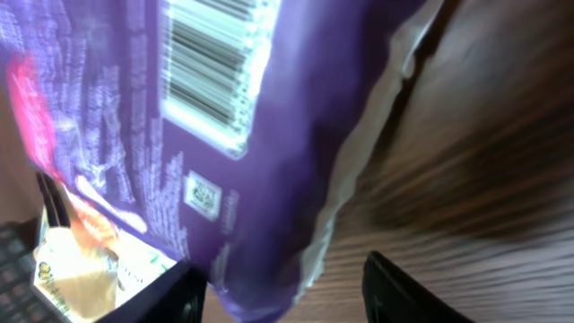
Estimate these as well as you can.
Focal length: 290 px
- Could you work out the distance between the spot at (245, 238) and the spot at (471, 77)?
a) 0.069 meters b) 0.032 meters
- a
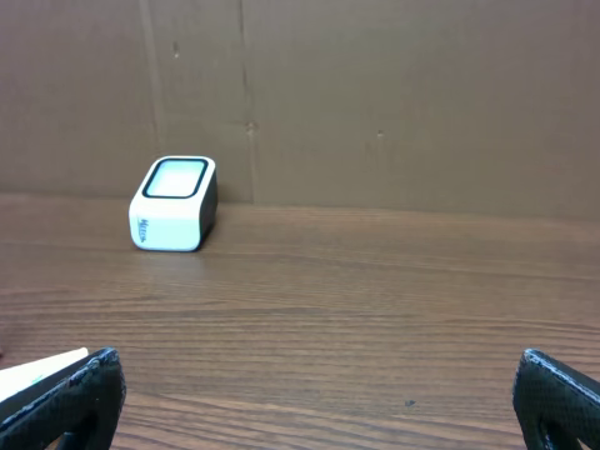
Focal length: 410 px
- Could you work out the distance between the spot at (360, 269) and the spot at (11, 323)?
a) 0.793 meters b) 0.535 meters c) 1.177 meters d) 0.360 meters
- d
